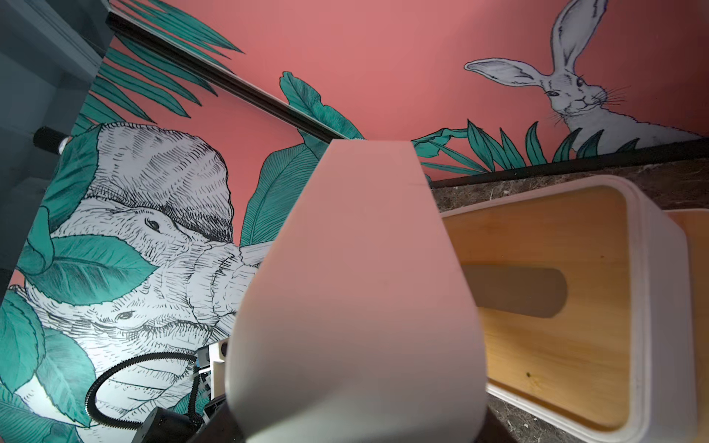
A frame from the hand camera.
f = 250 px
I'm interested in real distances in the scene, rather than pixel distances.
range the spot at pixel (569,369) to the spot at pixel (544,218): 0.08 metres.
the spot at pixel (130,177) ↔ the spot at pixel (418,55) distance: 0.71 metres.
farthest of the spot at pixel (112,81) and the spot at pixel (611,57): The spot at pixel (112,81).
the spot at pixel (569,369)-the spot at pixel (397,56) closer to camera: The spot at pixel (569,369).
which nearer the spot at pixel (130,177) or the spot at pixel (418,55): The spot at pixel (418,55).
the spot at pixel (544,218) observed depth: 0.16 metres.
